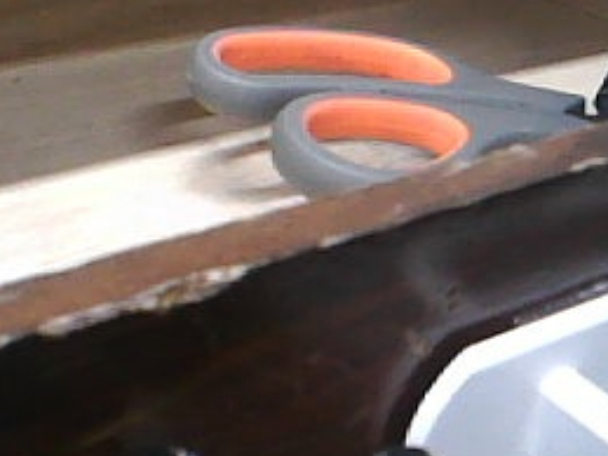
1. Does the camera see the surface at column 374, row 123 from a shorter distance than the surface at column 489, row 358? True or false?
false
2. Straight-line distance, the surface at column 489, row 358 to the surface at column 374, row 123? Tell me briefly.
About 13.3 centimeters, straight-line.
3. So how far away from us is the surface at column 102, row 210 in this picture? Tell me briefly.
It's roughly 27.7 centimeters from the lens.
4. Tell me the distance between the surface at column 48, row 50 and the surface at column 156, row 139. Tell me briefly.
It's about 6.4 centimeters.
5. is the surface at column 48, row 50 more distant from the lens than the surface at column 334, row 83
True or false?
true
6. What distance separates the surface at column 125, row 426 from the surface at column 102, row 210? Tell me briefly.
Roughly 16.0 centimeters.
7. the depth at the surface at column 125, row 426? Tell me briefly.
About 12.1 centimeters from the camera.
